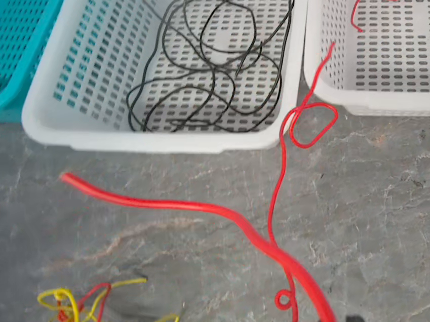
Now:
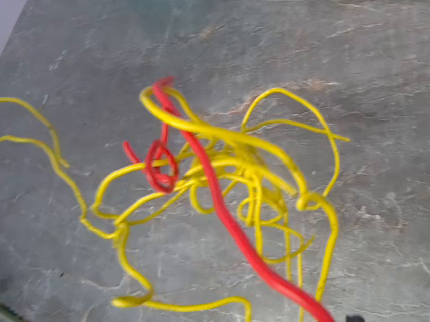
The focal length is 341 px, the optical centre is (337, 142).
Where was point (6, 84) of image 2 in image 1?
out of view
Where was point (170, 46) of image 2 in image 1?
[24, 189]
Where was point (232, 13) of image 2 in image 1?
[95, 155]
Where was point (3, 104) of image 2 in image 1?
out of view
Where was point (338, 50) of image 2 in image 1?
[200, 190]
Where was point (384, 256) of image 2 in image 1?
out of view
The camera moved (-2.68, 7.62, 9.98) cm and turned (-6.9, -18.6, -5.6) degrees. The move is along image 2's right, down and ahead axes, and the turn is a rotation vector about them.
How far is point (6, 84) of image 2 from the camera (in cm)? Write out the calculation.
Same point in image 1: out of view, so can't triangulate
Estimated depth ≈ 51.9 cm
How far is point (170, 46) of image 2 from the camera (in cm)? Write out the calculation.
Same point in image 1: (24, 189)
Lens distortion: small, but non-square pixels can throw off triangulation
Estimated depth ≈ 41.4 cm
